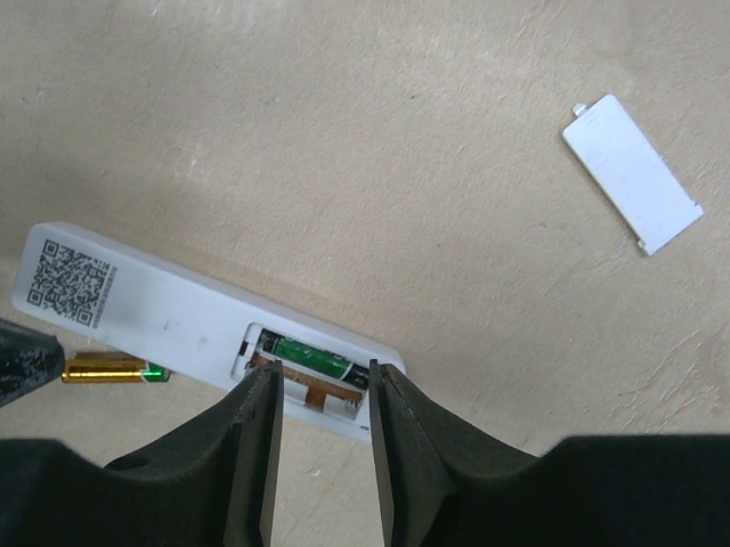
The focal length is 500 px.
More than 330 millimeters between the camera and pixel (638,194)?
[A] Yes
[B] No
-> B
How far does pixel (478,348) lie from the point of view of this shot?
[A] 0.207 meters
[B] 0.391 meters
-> A
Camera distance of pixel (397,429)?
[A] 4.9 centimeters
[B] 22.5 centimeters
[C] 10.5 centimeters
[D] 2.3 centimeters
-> C
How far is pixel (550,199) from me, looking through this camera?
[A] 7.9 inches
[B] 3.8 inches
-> A
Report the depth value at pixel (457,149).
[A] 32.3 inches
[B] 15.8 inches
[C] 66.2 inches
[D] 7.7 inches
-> D
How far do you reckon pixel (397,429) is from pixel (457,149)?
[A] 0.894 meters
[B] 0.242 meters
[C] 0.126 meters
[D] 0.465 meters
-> C
